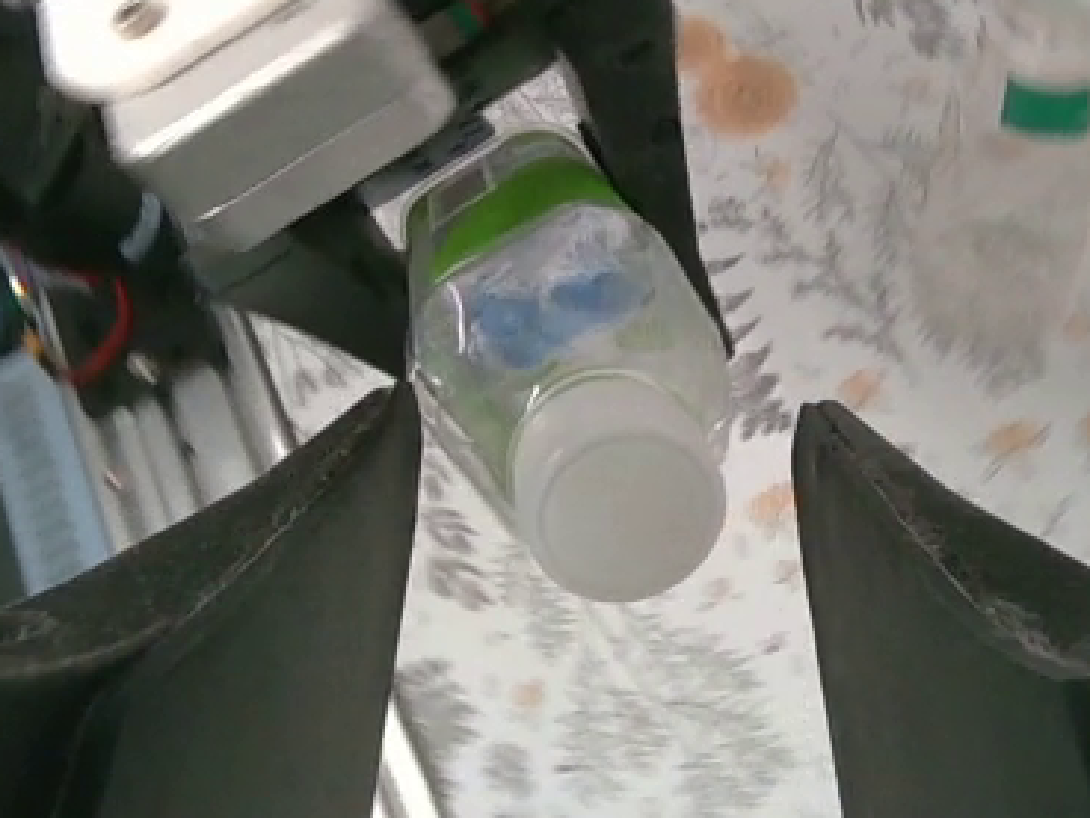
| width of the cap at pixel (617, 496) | 3.2 cm. |
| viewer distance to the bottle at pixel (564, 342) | 19.8 cm. |
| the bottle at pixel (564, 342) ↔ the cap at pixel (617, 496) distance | 3.2 cm. |
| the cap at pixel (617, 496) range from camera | 17.6 cm. |
